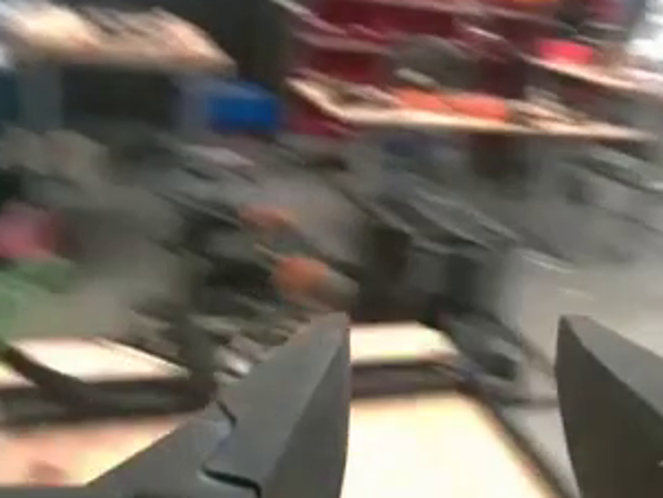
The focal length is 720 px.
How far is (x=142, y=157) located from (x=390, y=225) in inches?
58.92

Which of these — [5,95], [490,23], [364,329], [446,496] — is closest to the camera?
[446,496]

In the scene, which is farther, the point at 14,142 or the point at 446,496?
the point at 14,142

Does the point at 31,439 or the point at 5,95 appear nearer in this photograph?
the point at 31,439

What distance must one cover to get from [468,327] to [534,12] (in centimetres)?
290.7

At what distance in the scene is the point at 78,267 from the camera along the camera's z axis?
3087 mm

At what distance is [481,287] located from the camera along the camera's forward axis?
264.9 centimetres

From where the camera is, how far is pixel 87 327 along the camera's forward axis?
8.754ft

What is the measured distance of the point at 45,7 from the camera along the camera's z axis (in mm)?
3147

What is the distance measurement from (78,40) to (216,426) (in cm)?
287.0

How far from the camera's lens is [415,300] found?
2.648 meters

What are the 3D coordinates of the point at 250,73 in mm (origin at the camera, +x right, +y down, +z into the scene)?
(-535, -1177, 4774)

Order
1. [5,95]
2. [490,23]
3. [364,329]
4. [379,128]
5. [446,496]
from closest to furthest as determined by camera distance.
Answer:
[446,496]
[364,329]
[5,95]
[379,128]
[490,23]

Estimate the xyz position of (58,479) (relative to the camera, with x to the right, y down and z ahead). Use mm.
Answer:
(-279, 236, 763)

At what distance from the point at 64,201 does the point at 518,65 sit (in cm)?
309.0

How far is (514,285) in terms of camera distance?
2.733 m

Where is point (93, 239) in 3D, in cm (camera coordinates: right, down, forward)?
(-109.5, -5.0, 339.3)

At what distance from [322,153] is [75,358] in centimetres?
392.8

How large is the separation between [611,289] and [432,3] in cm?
216.9

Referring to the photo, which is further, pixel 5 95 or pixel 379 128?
pixel 379 128

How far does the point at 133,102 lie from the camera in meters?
3.684

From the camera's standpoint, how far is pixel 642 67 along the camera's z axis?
366.6 cm

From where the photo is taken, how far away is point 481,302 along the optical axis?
2685 millimetres
